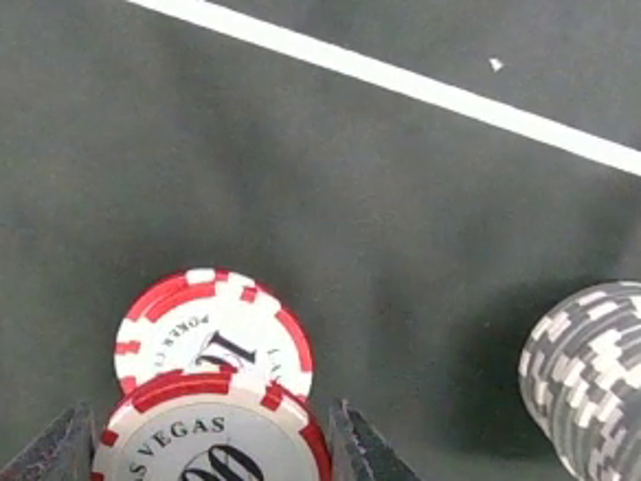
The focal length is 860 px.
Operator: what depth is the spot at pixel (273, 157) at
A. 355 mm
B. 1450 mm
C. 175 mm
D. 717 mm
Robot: C.
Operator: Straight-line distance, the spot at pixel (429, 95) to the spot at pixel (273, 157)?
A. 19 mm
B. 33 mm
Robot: B.
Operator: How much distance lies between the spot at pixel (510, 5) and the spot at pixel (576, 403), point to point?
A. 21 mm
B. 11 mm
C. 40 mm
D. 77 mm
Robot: D.
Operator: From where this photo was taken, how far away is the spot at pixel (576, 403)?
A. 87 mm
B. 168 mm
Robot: B.
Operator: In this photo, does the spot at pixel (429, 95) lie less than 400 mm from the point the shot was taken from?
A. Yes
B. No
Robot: A.
